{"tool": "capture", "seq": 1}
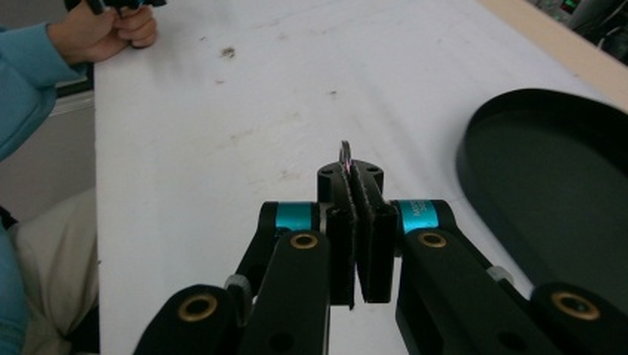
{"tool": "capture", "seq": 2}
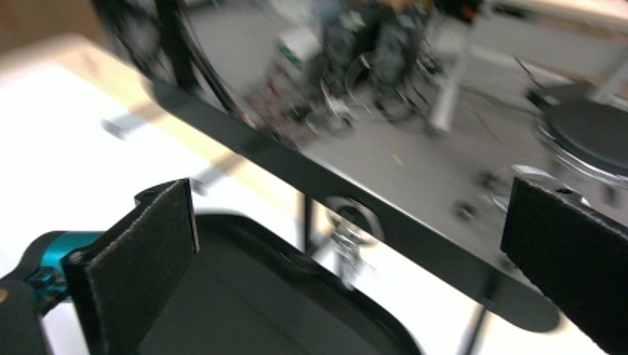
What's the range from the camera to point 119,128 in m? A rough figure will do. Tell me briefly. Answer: 0.42 meters, roughly.
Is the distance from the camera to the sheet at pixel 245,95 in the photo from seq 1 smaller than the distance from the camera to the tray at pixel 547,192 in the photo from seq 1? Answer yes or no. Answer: no
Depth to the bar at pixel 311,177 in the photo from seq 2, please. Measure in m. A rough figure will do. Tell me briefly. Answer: 0.16 meters or so.
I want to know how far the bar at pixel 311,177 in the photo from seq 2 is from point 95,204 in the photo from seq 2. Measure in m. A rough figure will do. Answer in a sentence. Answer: I'd say 0.30 meters.
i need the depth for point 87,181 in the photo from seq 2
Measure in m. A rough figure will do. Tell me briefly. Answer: Roughly 0.36 meters.
